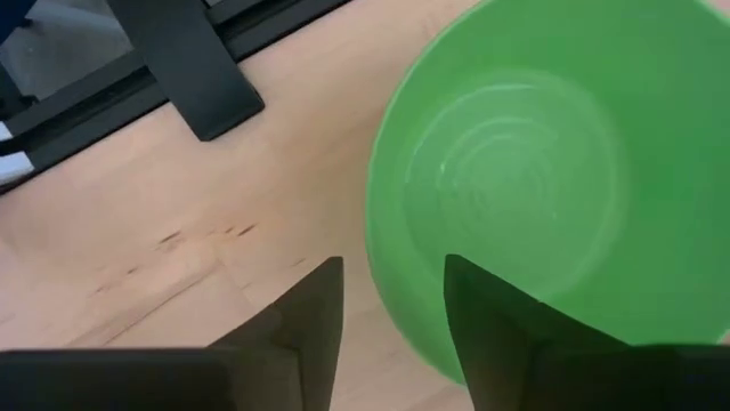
<question>How far forward until the jaws are level with the green bowl at (551, 160)?
A: 27 millimeters
B: 41 millimeters</question>
<answer>B: 41 millimeters</answer>
<question>For a straight-on approach to the green bowl at (551, 160), what lateral and vertical repositioning does the gripper need first?
A: left by 62 millimeters and up by 23 millimeters
B: right by 62 millimeters and up by 23 millimeters
C: left by 62 millimeters and down by 23 millimeters
D: right by 62 millimeters and down by 23 millimeters</question>
<answer>B: right by 62 millimeters and up by 23 millimeters</answer>
